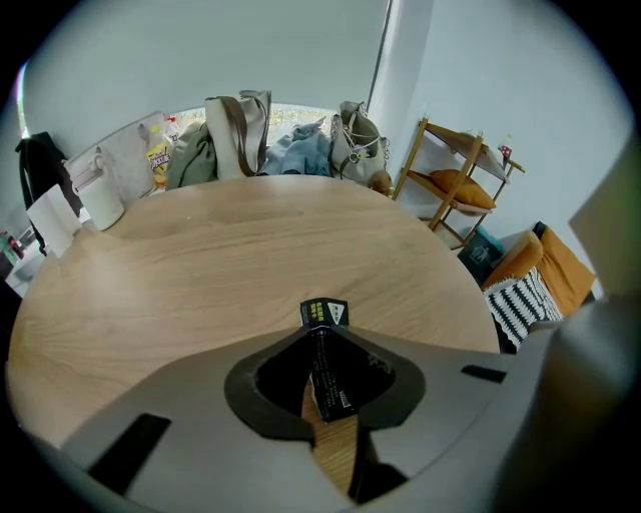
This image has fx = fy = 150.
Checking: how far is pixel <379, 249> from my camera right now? Close to 184 mm.
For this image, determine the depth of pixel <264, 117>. Maybe 376 mm.
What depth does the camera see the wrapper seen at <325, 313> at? The depth is 106 mm.
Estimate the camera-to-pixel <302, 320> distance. 112 mm from the camera.
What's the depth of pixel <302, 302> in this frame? It's 124 mm away.
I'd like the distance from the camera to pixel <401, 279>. Approximately 157 mm.
